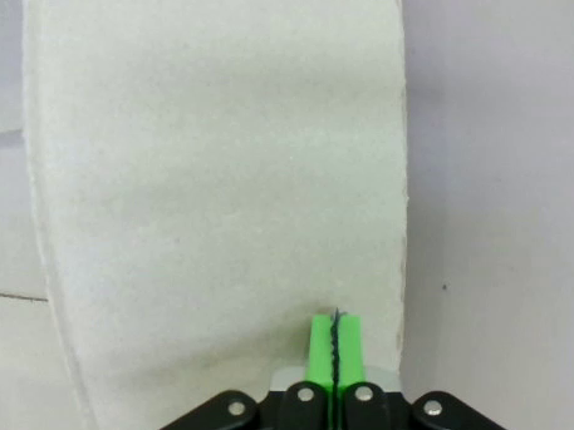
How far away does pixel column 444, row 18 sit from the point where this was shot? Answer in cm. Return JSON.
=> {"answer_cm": 18.5}
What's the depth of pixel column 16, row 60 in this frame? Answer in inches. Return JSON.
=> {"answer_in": 8.0}
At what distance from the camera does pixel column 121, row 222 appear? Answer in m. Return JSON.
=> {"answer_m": 0.153}
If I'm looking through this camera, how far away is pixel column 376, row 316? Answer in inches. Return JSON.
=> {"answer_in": 6.4}
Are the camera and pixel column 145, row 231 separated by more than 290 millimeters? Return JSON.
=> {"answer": false}
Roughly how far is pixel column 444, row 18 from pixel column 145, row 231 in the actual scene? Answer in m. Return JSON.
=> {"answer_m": 0.160}
